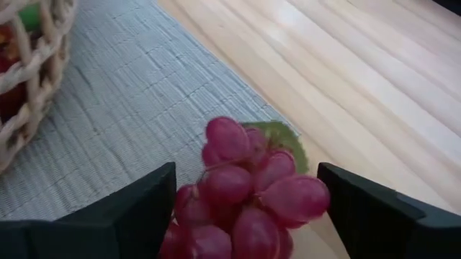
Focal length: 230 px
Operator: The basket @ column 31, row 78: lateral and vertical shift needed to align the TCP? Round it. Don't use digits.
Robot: eleven centimetres left and four centimetres up
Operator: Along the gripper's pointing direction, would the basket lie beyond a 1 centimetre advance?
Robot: yes
